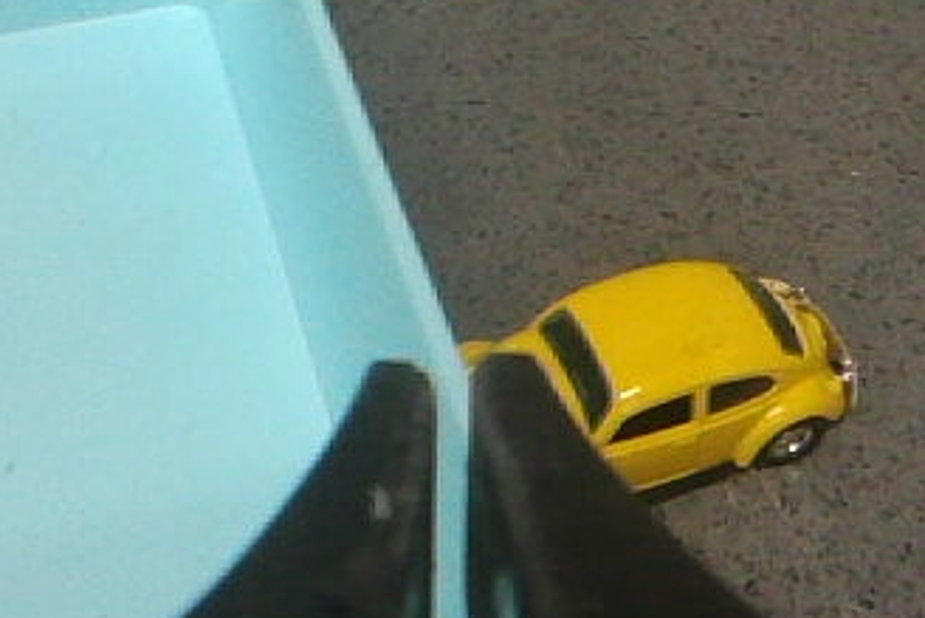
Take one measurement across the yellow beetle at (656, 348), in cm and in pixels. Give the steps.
Actual span ~ 4.8 cm
Opposite edges: (643, 269), (678, 478)
Span in pixels = sqrt((678 - 643)**2 + (478 - 269)**2) = 212 px
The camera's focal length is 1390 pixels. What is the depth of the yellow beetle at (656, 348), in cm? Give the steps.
Distance = focal length * actual span / span in pixels = 1390 * 4.8 / 212 = 31.5 cm
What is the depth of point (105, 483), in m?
0.33
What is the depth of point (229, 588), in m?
0.08
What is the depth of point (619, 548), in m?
0.08
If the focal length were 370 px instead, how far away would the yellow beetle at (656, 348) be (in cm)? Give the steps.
Distance = focal length * actual span / span in pixels = 370 * 4.8 / 212 = 8.4 cm
